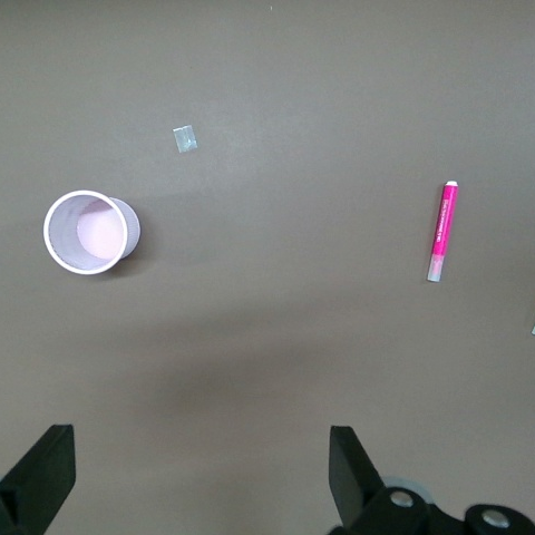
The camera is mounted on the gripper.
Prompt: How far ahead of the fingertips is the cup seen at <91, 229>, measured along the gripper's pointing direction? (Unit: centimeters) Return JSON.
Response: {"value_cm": 39.0}

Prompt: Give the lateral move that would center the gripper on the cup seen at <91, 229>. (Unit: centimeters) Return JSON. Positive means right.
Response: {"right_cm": -16.6}

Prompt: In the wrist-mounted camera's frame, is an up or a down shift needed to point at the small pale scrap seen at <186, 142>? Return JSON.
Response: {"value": "up"}

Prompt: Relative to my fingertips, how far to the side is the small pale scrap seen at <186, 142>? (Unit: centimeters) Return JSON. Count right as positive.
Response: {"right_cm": -4.6}

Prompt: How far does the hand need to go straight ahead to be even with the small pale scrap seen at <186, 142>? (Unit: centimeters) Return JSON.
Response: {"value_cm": 39.5}

